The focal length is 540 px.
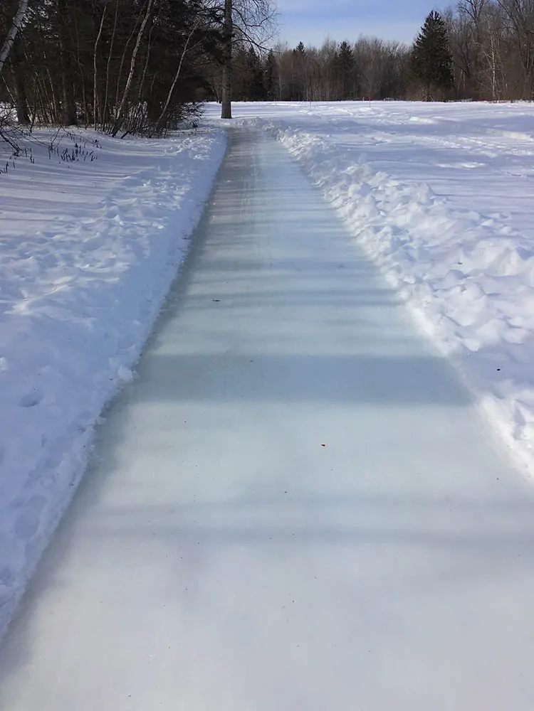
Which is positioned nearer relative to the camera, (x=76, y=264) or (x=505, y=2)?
(x=76, y=264)

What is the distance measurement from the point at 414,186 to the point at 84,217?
5612mm

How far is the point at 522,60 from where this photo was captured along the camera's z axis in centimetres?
4169

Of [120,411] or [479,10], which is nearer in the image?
[120,411]

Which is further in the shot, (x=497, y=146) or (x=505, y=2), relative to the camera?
(x=505, y=2)

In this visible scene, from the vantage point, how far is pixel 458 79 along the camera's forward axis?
68.9 m

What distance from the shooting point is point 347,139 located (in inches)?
762

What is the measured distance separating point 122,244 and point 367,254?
9.80ft

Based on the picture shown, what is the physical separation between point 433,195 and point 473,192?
1.08m

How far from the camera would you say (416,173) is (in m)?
11.5

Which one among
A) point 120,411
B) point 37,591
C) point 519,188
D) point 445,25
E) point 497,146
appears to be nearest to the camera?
point 37,591

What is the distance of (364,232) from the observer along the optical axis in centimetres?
735

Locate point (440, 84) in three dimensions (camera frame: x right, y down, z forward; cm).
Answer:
(1904, -2983, 5969)

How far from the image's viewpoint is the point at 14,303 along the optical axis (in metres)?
4.82

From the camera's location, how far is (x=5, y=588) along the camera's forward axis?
2273 mm

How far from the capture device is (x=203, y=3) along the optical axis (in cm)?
2436

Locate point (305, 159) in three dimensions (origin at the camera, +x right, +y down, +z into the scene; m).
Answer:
(1.06, -5.35, 14.84)

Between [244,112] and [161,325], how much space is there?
4535 cm

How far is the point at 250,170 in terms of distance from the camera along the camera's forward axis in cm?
1364

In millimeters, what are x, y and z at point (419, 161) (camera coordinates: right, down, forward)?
(3786, -4832, 13539)

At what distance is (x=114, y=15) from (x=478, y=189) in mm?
16251

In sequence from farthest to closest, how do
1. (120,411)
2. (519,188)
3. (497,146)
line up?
(497,146) → (519,188) → (120,411)

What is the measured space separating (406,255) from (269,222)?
2741 mm
